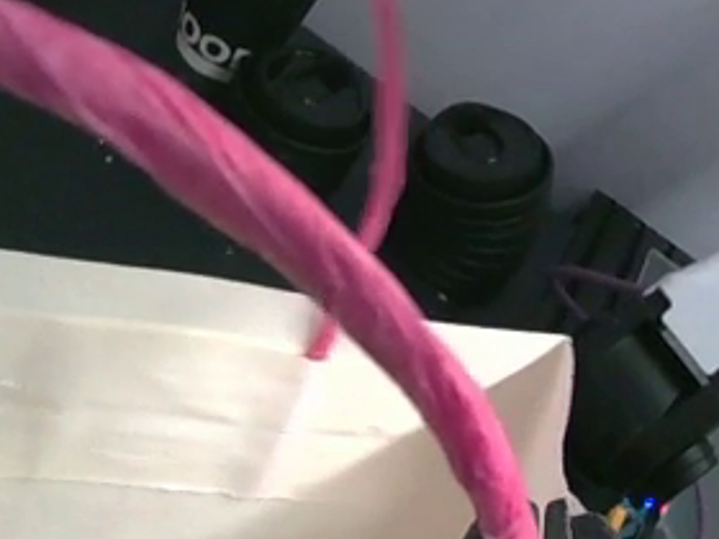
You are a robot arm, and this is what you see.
range to the surface at [340, 85] (centimeters): 63.6
dist the surface at [463, 150] to the surface at [378, 340] (centimeters): 53.9
3D distance between the surface at [340, 85] and the surface at [371, 21] (centimeters): 15.6
depth at the surface at [463, 150] (centimeters): 59.5
